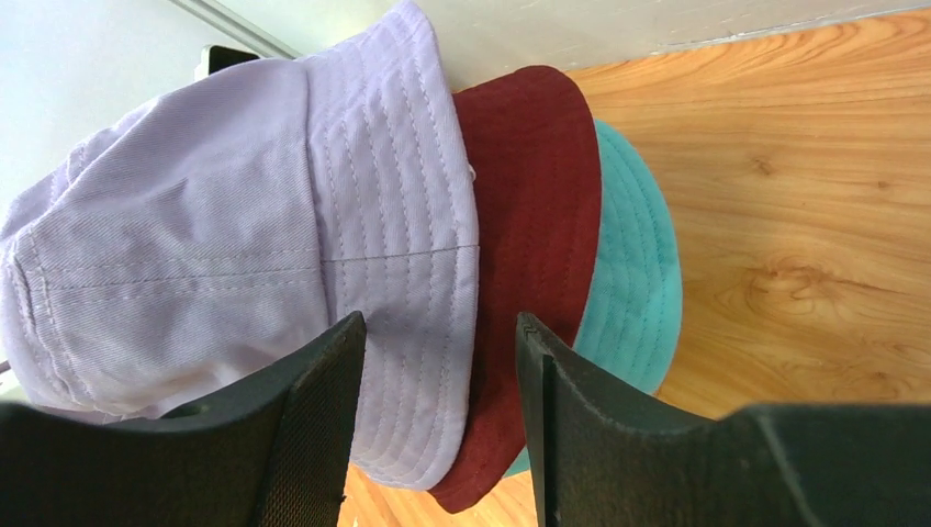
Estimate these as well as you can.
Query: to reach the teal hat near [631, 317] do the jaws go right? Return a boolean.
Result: true
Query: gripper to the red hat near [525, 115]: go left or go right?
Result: right
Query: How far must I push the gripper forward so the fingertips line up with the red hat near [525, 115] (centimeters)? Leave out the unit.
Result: 7.1
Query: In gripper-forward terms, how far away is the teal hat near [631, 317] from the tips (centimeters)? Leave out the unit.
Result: 1.3
